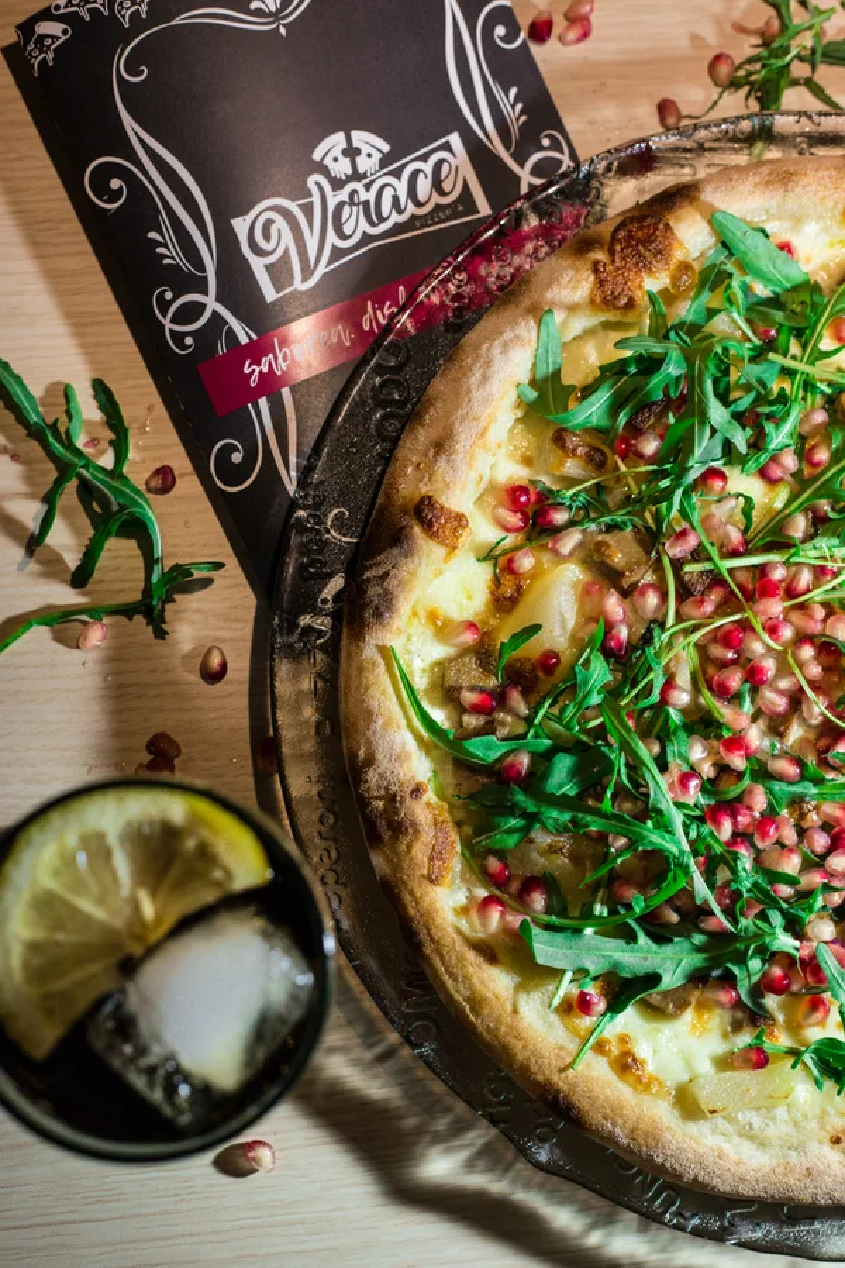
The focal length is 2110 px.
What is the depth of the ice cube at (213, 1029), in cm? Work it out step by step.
Opposite edges: (128, 1085), (285, 930)
True size ≈ 5.4 cm
Apparent size = sqrt((285 - 128)^2 + (1085 - 930)^2) = 221 px
Distance = focal length * true size / apparent size = 2110 * 5.4 / 221 = 51.6 cm
